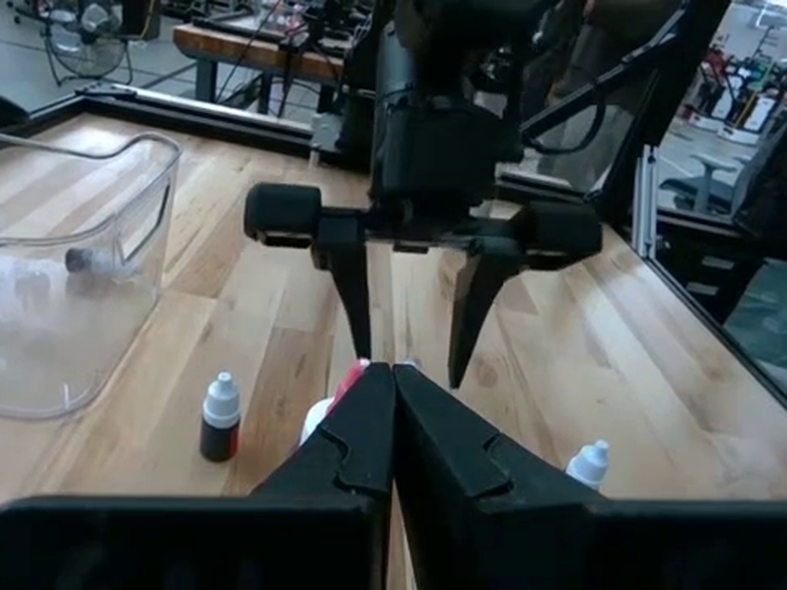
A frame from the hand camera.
Query: After a 7 centimeters push forward along its pointing axis, is the end effector still shy of the white bottle cap at <223, 394>?
a. No
b. Yes
Result: b. Yes
Query: After a 20 centimeters push forward along its pointing axis, is the end effector still shy of the small bottle at <220, 428>?
a. Yes
b. No
Result: b. No
Query: need to line up on the small bottle at <220, 428>, how much each way
a. right by 7.4 centimeters, then up by 9.1 centimeters
b. left by 7.4 centimeters, then up by 9.1 centimeters
c. left by 7.4 centimeters, then down by 9.1 centimeters
d. right by 7.4 centimeters, then down by 9.1 centimeters
Result: c. left by 7.4 centimeters, then down by 9.1 centimeters
Query: Camera view: the white bottle cap at <223, 394> left or right of the gripper?
a. left
b. right
Result: a. left
Query: wrist cam says up or down from the gripper's centerline for the white bottle cap at <223, 394>?
a. down
b. up
Result: a. down
